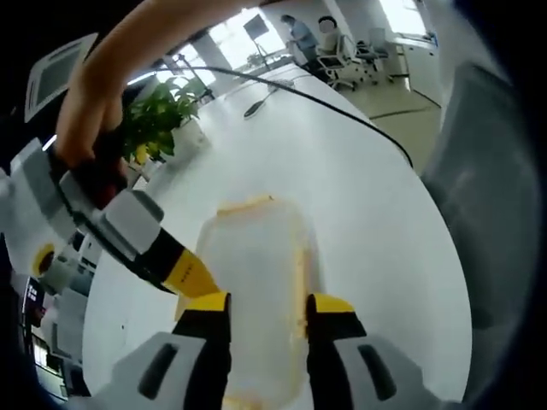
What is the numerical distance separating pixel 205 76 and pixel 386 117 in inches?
166.99

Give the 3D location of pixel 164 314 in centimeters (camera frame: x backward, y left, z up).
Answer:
(-22.8, 17.8, -17.3)

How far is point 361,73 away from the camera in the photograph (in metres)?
2.112

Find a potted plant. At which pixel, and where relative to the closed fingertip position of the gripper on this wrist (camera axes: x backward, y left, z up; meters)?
[158,115], offset (-0.293, 0.340, 0.346)

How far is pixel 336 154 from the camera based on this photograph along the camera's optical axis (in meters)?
0.273

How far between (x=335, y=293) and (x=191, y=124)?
23.74 inches

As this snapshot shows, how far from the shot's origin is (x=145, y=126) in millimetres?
415

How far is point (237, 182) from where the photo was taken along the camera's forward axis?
345mm

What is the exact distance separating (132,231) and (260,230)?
0.612ft

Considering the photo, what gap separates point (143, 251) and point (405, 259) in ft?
0.709

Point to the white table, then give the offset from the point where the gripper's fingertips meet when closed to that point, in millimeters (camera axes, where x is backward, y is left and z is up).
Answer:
(367, 213), offset (-66, -118, 48)

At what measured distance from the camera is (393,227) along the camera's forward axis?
16.6 centimetres

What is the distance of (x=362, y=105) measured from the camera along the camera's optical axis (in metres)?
1.746

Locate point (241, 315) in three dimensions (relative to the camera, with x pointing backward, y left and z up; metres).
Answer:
(-0.184, 0.034, -0.121)

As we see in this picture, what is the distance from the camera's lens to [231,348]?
0.161 m

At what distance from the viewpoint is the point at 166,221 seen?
0.396m

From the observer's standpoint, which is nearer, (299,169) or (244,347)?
(244,347)

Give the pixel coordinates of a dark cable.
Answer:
(325,103)

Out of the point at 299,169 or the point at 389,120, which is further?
the point at 389,120

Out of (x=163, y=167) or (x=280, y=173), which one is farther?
(x=163, y=167)
